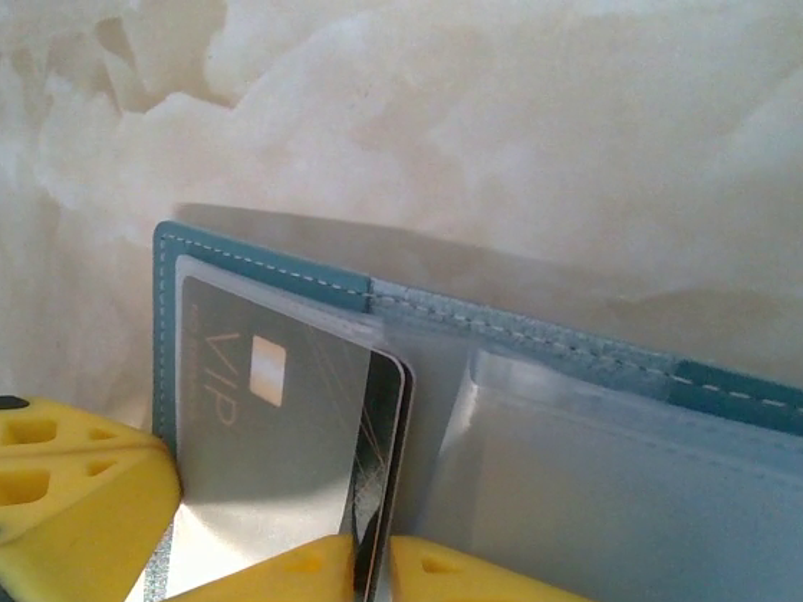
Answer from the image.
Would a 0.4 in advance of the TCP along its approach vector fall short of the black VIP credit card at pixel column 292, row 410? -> Yes.
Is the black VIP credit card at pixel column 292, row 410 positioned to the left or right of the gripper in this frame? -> Left.
